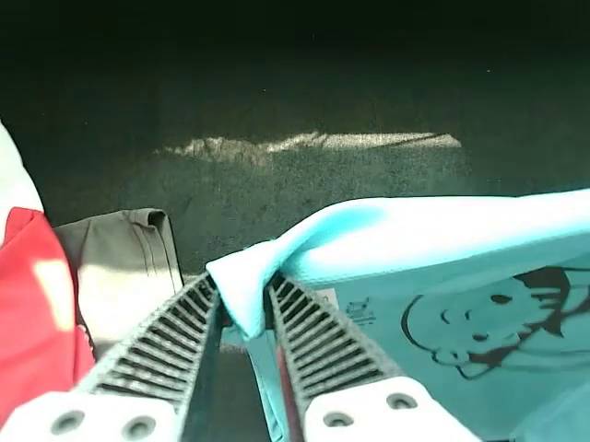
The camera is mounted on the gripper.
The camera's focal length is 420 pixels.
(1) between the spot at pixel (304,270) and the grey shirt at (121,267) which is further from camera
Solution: the grey shirt at (121,267)
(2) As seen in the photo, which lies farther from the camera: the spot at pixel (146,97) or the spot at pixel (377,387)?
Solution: the spot at pixel (146,97)
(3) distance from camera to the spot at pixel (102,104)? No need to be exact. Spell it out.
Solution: thirty-six centimetres
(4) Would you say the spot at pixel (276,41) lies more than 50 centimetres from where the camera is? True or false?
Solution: false
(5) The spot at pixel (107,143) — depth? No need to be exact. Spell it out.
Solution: thirty-five centimetres
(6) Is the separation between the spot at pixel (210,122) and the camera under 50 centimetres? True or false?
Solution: true
